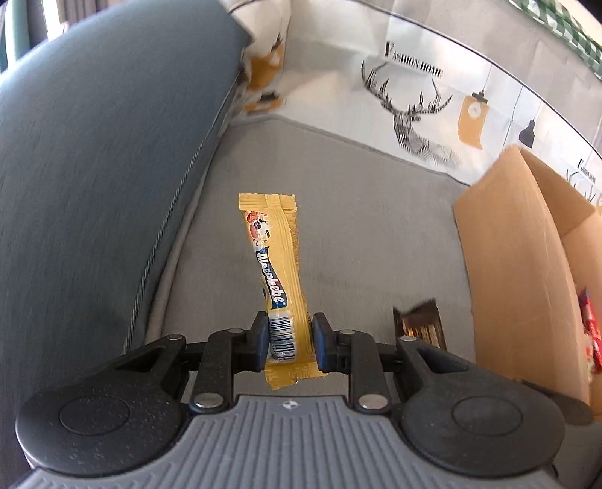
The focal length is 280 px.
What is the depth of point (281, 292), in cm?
14.5
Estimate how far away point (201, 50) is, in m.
0.190
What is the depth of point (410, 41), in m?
0.341
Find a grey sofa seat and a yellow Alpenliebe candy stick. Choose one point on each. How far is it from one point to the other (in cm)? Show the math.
Grey sofa seat: at (358, 226), depth ≈ 27.7 cm
Yellow Alpenliebe candy stick: at (275, 267), depth ≈ 14.9 cm
Difference across the image ≈ 8.3 cm
Depth difference = 27.7 − 14.9 = 12.8 cm
Straight-line distance = √(difference across the image² + depth difference²) = √(8.3² + 12.8²) = 15.3 cm
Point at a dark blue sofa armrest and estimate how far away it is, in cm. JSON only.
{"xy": [94, 169], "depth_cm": 10.5}
